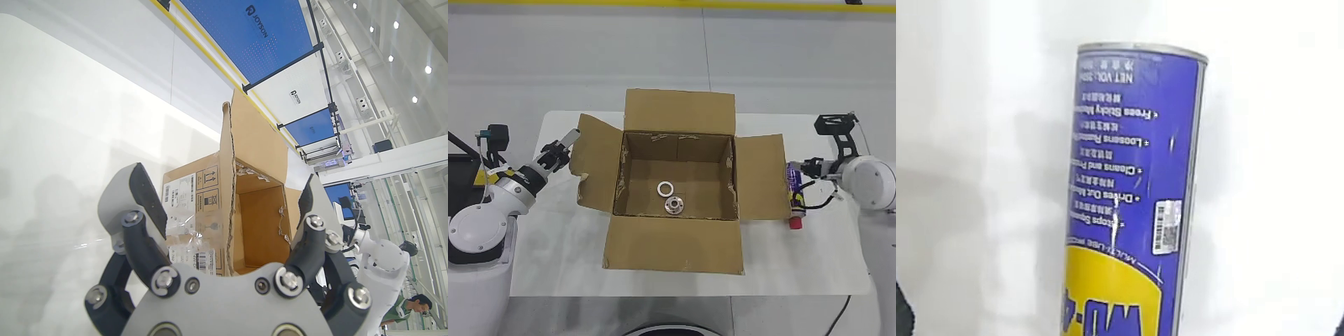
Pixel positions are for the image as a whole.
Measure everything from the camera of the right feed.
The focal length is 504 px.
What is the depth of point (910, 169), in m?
0.297
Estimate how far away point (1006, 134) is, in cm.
29.6
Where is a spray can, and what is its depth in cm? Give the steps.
Pixel: (1126, 216)
Opposite edges: (1067, 229), (1187, 241)
Size in pixels = √((1187 − 1067)² + (241 − 229)²) = 121 px
Physical size ≈ 6.0 cm
Depth = focal length × physical size / size in pixels = 504 × 6.0 / 121 = 25.0 cm
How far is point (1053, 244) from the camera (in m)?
0.308
